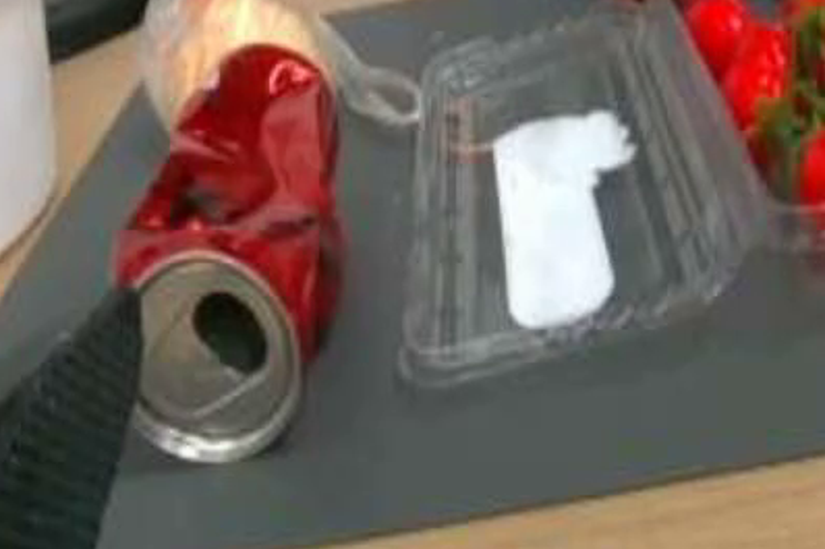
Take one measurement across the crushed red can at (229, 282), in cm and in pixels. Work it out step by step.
Actual span ≈ 13.0 cm
Edges: (229, 54), (229, 460)
Span in the image = 460 - 54 = 406 px
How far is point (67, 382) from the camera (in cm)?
9.4
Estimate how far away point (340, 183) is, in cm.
43.3
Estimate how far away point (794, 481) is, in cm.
24.8
